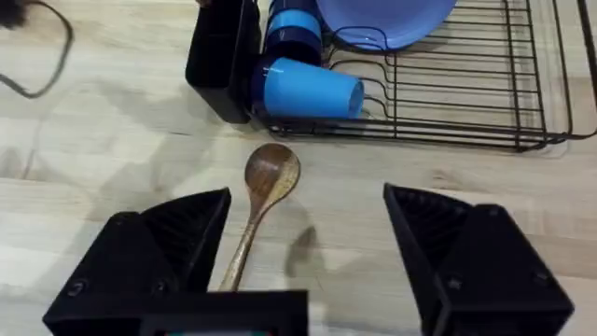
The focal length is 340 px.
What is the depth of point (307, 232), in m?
0.435
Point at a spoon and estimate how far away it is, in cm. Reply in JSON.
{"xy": [272, 169], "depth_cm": 44.5}
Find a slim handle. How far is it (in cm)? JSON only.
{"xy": [233, 275], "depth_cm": 41.5}
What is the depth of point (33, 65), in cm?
54.4
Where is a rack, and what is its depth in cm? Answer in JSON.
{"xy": [469, 89], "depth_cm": 48.0}
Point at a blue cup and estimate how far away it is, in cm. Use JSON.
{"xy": [297, 89], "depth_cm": 38.8}
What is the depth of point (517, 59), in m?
0.488
